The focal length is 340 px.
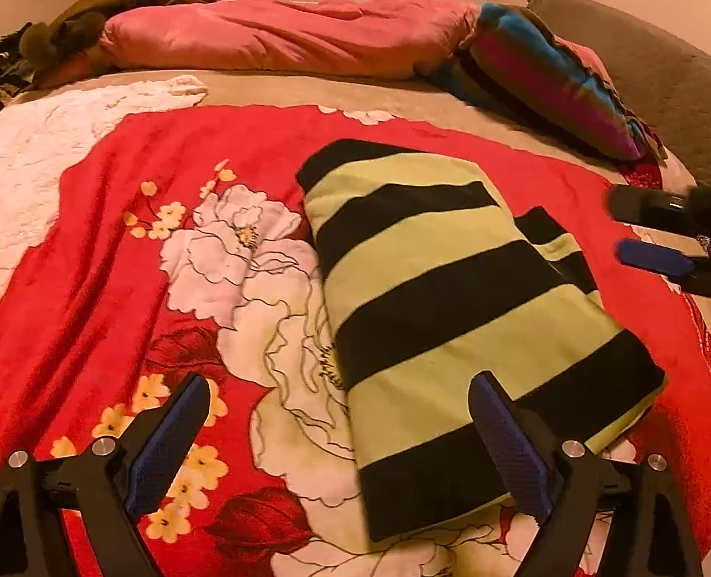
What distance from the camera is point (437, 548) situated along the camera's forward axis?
14.3cm

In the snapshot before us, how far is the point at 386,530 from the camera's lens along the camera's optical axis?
0.131 meters

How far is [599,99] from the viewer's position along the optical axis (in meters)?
0.534

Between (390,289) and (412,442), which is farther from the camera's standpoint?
(390,289)

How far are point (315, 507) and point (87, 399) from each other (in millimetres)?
154

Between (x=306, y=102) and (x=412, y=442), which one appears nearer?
(x=412, y=442)

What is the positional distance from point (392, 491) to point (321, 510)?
0.146 ft

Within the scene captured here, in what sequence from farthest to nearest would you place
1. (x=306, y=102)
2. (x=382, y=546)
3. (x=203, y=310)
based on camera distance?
(x=306, y=102) > (x=203, y=310) > (x=382, y=546)

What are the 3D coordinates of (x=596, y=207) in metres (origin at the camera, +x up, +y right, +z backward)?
(0.126, 0.385, -0.437)

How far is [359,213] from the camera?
227mm

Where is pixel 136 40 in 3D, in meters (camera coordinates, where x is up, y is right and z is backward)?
(0.612, -0.527, -0.542)

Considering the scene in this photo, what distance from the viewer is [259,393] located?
195 millimetres

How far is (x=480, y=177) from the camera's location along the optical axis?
25.6 centimetres

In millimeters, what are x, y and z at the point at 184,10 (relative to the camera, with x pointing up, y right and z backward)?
(691, -413, -557)

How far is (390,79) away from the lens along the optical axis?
678mm

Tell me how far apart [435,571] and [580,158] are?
32.12 inches

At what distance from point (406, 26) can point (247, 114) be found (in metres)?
0.469

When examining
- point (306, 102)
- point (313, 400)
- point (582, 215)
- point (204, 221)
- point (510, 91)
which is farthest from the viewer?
point (510, 91)

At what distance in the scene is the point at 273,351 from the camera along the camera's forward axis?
0.216 meters

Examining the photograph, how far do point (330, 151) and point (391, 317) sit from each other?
0.536ft

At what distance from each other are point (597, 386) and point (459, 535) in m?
0.108

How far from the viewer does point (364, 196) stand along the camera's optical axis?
0.763 ft

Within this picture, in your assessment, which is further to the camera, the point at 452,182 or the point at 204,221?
the point at 204,221
